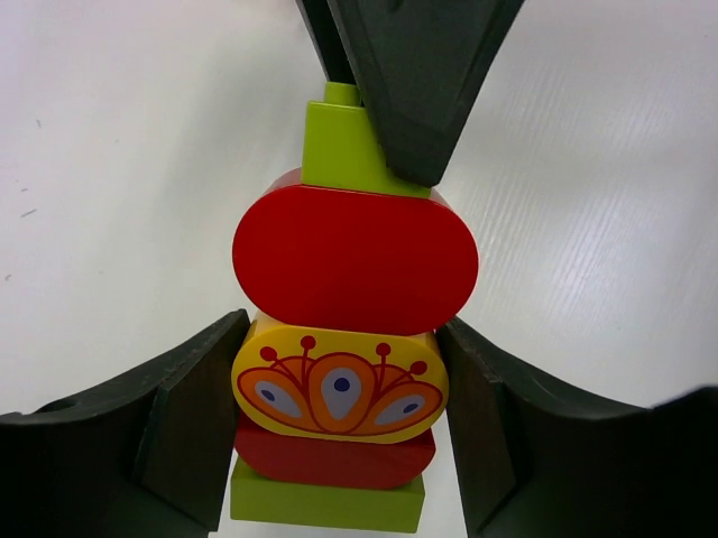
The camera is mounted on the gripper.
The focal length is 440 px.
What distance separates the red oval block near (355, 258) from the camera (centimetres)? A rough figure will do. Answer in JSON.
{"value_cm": 11}
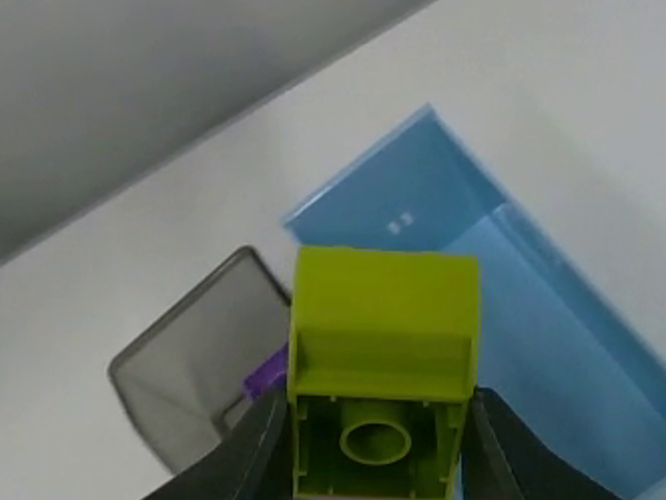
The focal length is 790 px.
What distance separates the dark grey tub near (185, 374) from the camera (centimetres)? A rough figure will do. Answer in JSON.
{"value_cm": 35}
